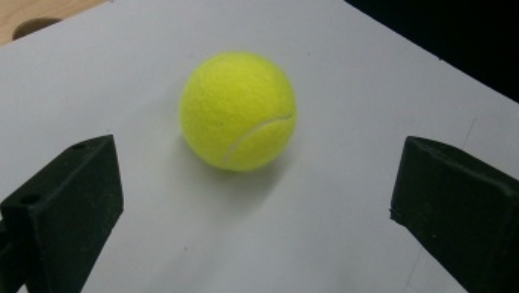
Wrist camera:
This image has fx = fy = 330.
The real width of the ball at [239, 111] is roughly 6.2 centimeters.
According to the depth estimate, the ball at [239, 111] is 15.9 centimeters from the camera.
